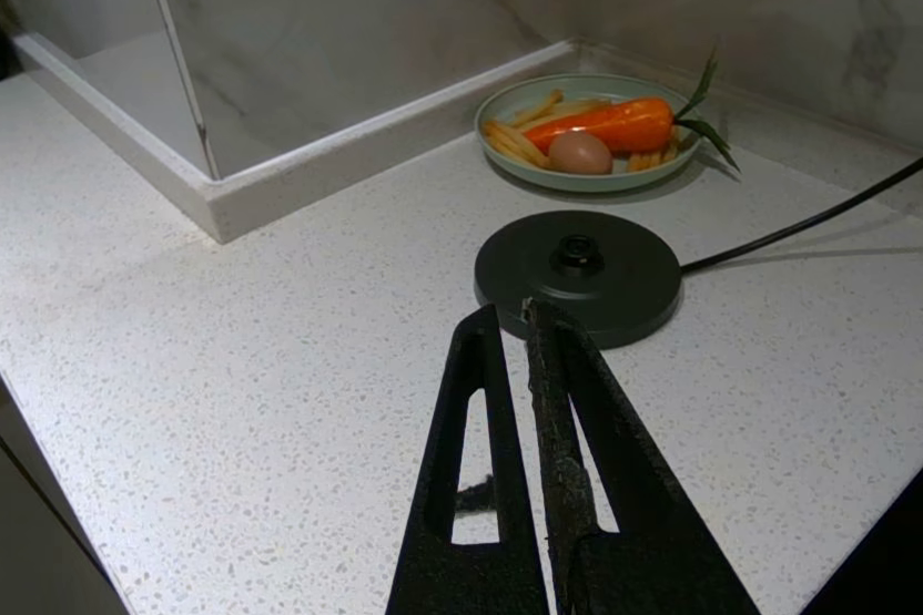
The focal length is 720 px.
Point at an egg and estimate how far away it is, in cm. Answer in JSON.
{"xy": [581, 155], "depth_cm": 56.2}
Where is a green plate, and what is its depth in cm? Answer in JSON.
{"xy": [587, 85], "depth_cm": 65.5}
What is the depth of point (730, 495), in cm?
36.5
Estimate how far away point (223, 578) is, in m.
0.349
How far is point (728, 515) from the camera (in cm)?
35.6
